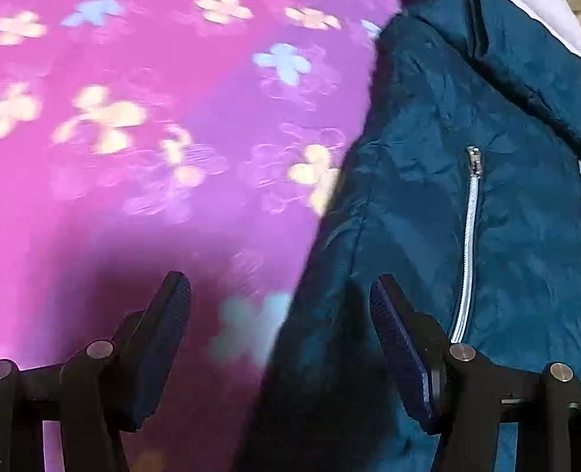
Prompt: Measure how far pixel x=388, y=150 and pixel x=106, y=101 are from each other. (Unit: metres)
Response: 0.157 m.

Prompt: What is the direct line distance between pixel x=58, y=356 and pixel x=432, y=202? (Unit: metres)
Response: 0.192 m.

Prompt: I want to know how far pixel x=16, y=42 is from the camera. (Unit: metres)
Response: 0.157 m.

